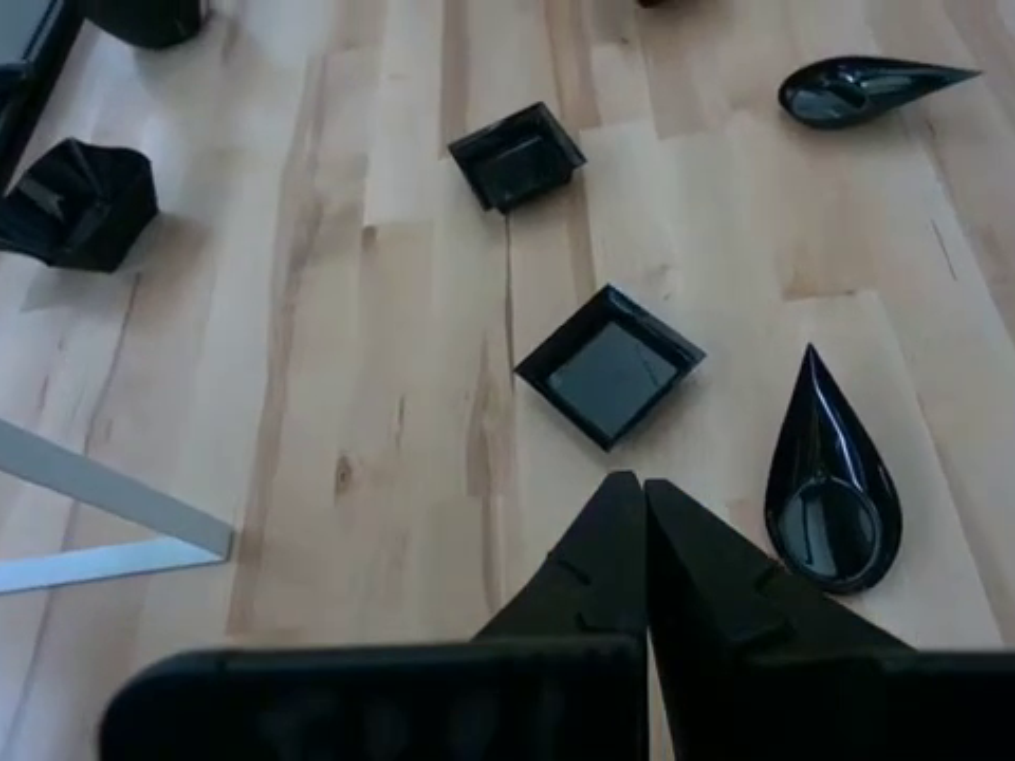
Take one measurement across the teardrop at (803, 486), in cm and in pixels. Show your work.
Real span ≈ 4.9 cm
Endpoints: (764, 509), (874, 446)
Span in pixels = √((874 − 764)² + (509 − 446)²) = 127 px
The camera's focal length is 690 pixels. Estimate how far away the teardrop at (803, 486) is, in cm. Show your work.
Depth = focal length × real span / span in pixels = 690 × 4.9 / 127 = 26.6 cm
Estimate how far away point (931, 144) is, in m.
0.35
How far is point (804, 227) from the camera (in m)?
0.34
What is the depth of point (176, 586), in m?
0.31
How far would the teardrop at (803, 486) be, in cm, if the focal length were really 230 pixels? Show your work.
Depth = focal length × real span / span in pixels = 230 × 4.9 / 127 = 8.9 cm
